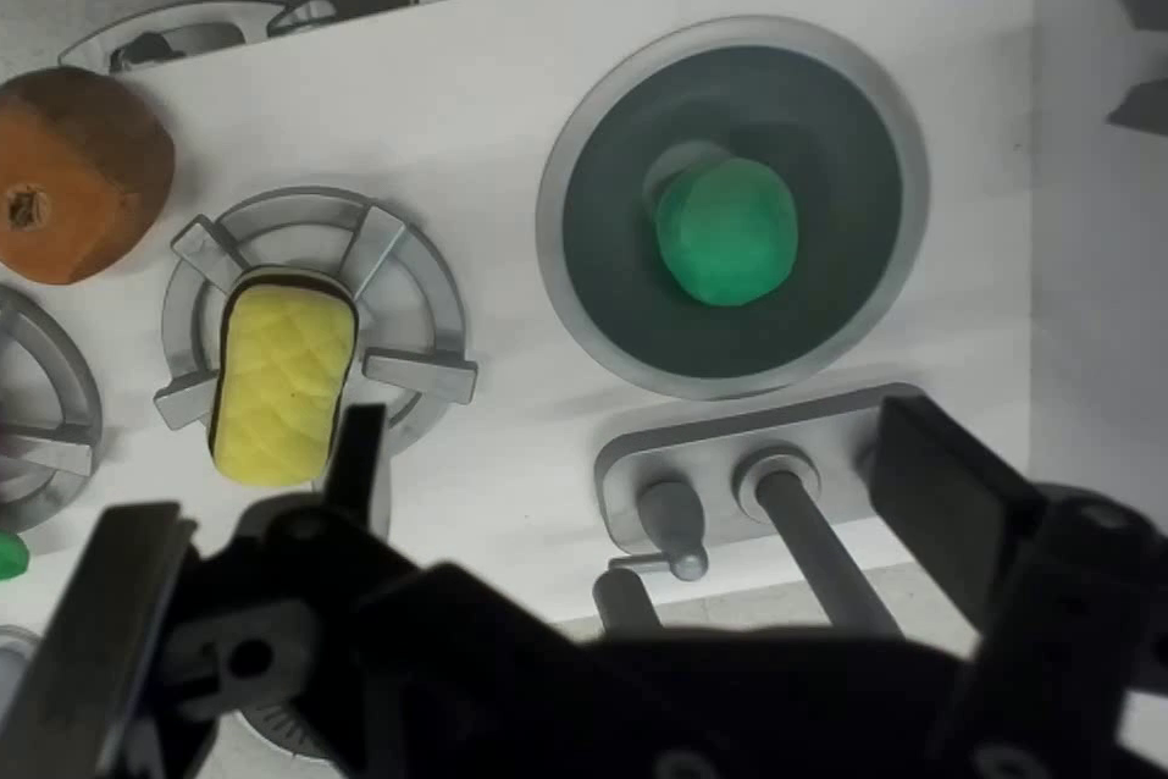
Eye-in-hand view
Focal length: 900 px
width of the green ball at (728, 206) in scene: 5.7 centimetres
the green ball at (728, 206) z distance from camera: 36.3 centimetres
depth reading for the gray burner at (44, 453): 38.8 centimetres
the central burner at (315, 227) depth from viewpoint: 37.1 centimetres
